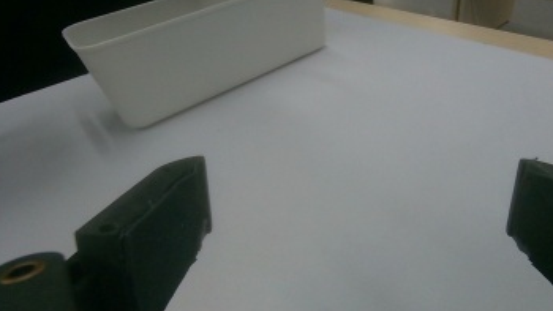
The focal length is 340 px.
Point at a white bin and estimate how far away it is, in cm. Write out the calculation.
Pixel: (206, 46)
Endpoints: (96, 80), (323, 1)
Span in pixels = sqrt((323 - 96)^2 + (80 - 1)^2) = 240 px
Real span ≈ 26.1 cm
Distance from the camera = focal length * real span / span in pixels = 340 * 26.1 / 240 = 37.0 cm
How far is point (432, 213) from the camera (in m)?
0.23
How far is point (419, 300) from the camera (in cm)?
19.0
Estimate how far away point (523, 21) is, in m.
2.22
